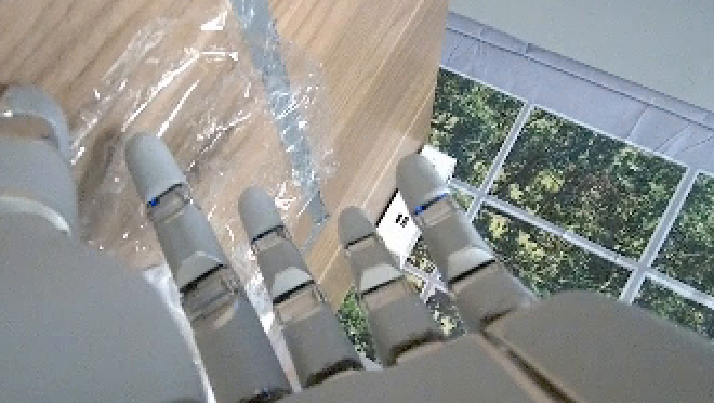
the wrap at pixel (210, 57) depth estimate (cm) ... 18.7
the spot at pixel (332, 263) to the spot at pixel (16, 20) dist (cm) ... 40.6
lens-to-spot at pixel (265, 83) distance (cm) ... 23.2
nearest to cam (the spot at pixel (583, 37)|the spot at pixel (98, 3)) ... spot at pixel (98, 3)
